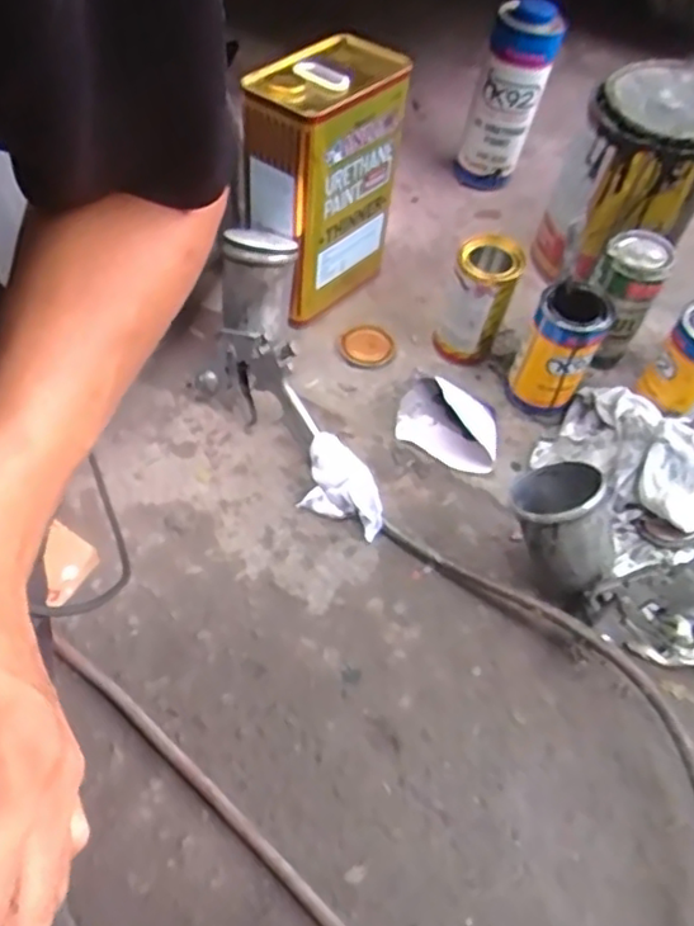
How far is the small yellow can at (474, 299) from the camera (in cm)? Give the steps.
Edge pixels: (499, 234), (455, 364)
True size ≈ 15.4 cm
Size in pixels = √((499 - 455)² + (364 - 234)²) = 137 px
Focal length ≈ 730 px
Distance from the camera = focal length × true size / size in pixels = 730 × 15.4 / 137 = 82.1 cm
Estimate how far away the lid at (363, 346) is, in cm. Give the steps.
Edge pixels: (338, 347), (395, 347)
True size ≈ 6.9 cm
Size in pixels = 395 - 338 = 57 px
Distance from the camera = focal length × true size / size in pixels = 730 × 6.9 / 57 = 88.4 cm
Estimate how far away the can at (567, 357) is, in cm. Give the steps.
Edge pixels: (586, 286), (531, 414)
True size ≈ 15.1 cm
Size in pixels = √((586 - 531)² + (414 - 286)²) = 139 px
Distance from the camera = focal length × true size / size in pixels = 730 × 15.1 / 139 = 79.3 cm
